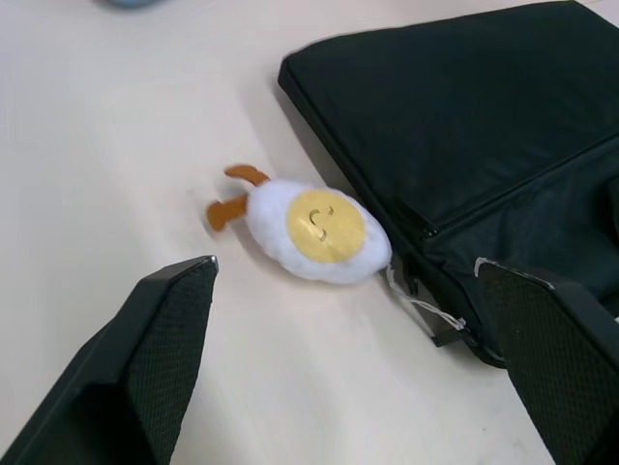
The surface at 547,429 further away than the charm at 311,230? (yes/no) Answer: No.
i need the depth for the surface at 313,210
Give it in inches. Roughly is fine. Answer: Around 9 in.
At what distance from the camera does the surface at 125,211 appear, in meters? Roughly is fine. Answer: Around 0.26 m.
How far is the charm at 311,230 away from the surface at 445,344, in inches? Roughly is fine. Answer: Around 4 in.
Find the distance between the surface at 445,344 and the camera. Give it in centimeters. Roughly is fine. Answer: Around 23 cm.
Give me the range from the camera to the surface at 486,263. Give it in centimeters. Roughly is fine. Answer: Around 10 cm.
